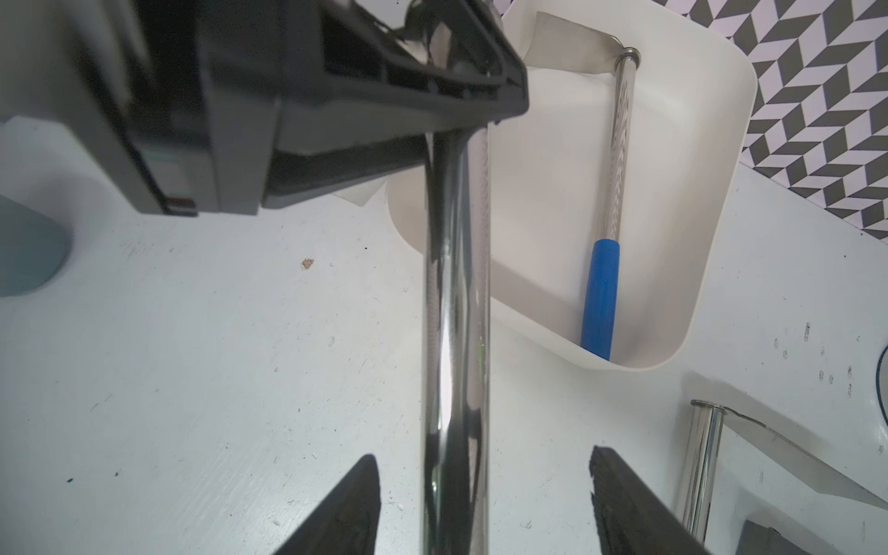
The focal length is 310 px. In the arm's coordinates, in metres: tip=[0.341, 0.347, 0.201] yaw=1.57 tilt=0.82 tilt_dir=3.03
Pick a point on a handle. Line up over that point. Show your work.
Handle: pixel (596, 336)
Spot straight below the gripper: (433, 428)
Error right in the image ~ 0.149 m
Error up in the image ~ 0.074 m
Image right, in the arm's axes = (cos(yaw), sin(yaw)) = (cos(1.57), sin(1.57)) = (0.001, 1.000)
Image up, in the arm's axes = (-sin(yaw), cos(yaw)) = (-1.000, 0.001)
Move = error right * image right + error up * image up = 0.149 * (0.001, 1.000) + 0.074 * (-1.000, 0.001) = (-0.074, 0.149) m
New position = tip + move = (0.341, 0.347) + (-0.074, 0.149) = (0.267, 0.496) m
Length of the move = sqrt((-0.074)**2 + 0.149**2) = 0.166 m
Lined up before moving (within 0.02 m)? 0.166 >= 0.02, so no
